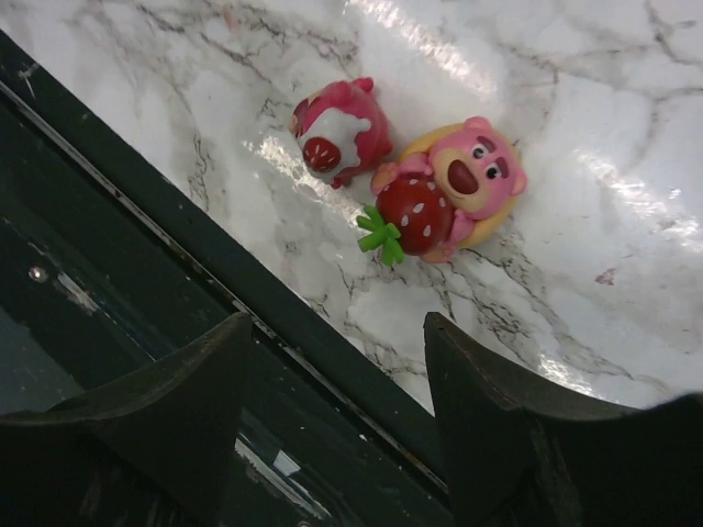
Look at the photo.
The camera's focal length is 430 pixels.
the strawberry cake toy @ (337, 126) forward distance from tips along the approach axis ... 5.5 centimetres
